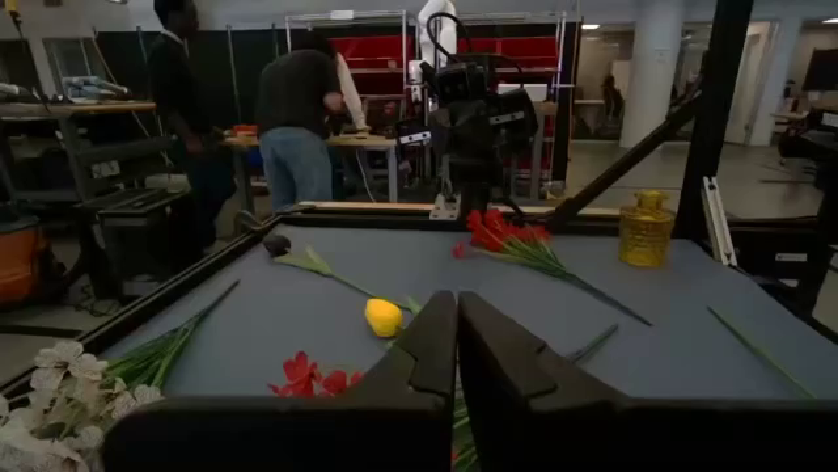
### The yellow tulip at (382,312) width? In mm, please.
approx. 37 mm

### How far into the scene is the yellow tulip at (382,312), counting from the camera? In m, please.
approx. 0.434 m

